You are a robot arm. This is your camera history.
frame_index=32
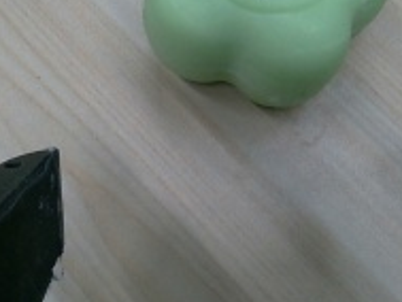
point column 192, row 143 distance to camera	0.134 m
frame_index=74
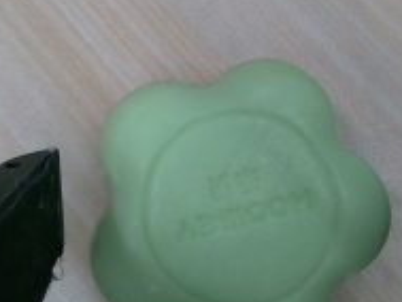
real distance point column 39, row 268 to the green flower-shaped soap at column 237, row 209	0.038 m
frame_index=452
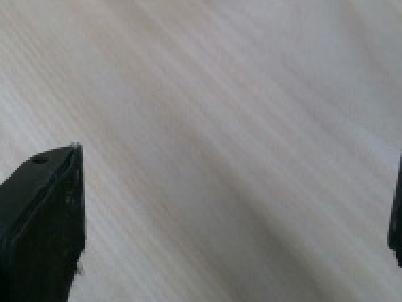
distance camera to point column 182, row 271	0.152 m
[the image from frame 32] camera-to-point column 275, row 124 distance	0.136 m
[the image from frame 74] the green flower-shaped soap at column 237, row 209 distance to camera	0.091 m
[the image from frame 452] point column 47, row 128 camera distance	0.160 m
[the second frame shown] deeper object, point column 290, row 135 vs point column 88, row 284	point column 88, row 284
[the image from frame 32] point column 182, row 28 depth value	0.108 m
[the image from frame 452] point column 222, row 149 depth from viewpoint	0.157 m
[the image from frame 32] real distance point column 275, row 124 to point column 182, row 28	0.044 m
